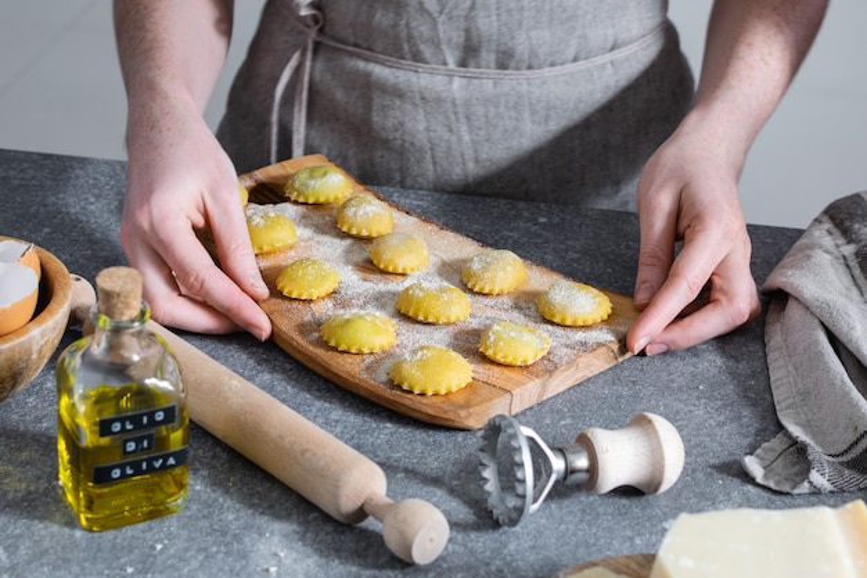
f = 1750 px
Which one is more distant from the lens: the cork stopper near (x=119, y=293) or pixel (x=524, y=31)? Pixel (x=524, y=31)
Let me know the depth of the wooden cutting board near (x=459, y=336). 127.9 cm
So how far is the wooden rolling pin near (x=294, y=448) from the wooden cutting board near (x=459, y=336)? 20.8 cm
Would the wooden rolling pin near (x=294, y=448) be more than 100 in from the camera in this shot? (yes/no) No
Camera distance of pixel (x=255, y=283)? 130.3 cm
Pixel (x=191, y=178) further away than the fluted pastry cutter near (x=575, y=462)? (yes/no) Yes
